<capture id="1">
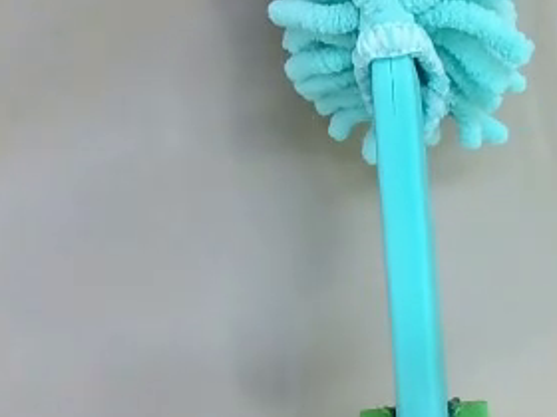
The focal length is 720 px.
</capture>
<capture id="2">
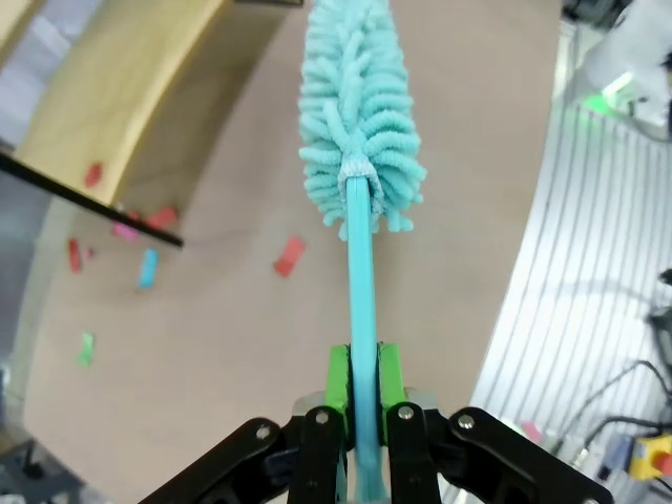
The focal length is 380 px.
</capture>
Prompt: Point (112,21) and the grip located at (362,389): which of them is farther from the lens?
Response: point (112,21)

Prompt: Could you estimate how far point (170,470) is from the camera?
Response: ~41.1 cm

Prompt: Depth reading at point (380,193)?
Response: ~16.2 cm

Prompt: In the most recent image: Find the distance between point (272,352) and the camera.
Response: ~42.8 cm

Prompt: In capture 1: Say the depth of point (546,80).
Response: ~26.5 cm

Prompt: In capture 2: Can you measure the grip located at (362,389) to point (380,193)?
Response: ~8.1 cm

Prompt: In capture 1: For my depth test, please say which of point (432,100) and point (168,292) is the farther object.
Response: point (168,292)

